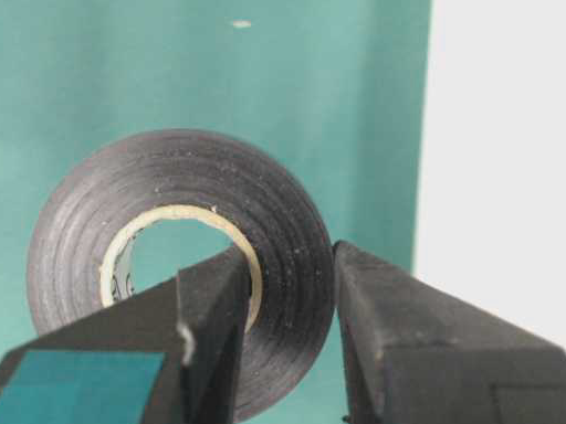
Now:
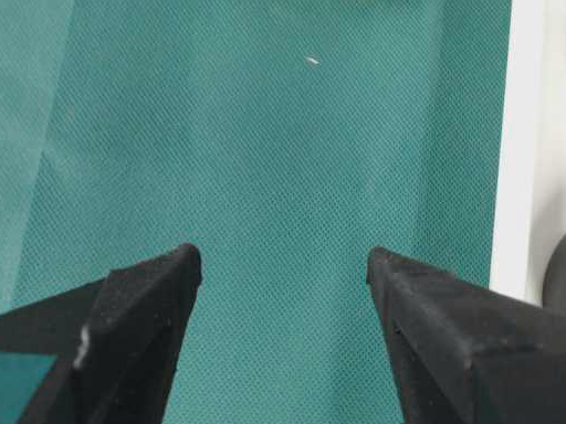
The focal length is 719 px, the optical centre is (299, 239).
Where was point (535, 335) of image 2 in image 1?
on the gripper
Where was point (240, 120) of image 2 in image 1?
[168, 95]
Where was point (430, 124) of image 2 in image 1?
[368, 83]
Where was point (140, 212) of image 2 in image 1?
hidden
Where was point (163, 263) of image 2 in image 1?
on the gripper
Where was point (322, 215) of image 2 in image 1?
hidden
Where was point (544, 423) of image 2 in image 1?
on the gripper
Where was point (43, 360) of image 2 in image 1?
on the gripper
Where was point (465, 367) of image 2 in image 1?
on the gripper
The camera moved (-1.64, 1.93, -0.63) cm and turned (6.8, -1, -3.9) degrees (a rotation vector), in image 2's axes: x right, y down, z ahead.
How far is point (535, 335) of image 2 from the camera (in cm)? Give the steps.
Match in image 1: it moves with the camera, so can't triangulate
Depth ≈ 9.6 cm
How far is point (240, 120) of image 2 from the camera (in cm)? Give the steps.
Match in image 1: (168, 95)
Lens distortion: small
Without the rotation = (168, 95) rotated by (-6.8, 1, 3.9) degrees = (190, 174)
Parallax in y = 174 - 120 = 54 px
Pixels from centre = 174 - 239 = -65 px
Depth = (focal length * move down - pixels from centre * move ahead) / parallax = (719 * 1.93 - (-65) * (-0.63)) / 54 = (1387.67 - 40.95) / 54 = 1346.72 / 54 = 24.9 cm
